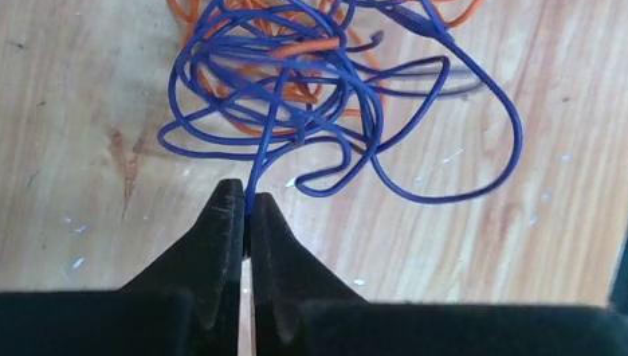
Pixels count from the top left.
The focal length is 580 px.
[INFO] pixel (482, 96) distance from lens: 8.6 inches
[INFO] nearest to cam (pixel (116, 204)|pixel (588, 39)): pixel (116, 204)
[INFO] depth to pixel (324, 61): 6.9 inches
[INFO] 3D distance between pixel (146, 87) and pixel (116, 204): 1.5 inches
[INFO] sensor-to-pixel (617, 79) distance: 9.3 inches
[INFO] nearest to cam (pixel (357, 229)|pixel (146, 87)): pixel (146, 87)
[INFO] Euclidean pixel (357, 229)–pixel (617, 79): 4.8 inches
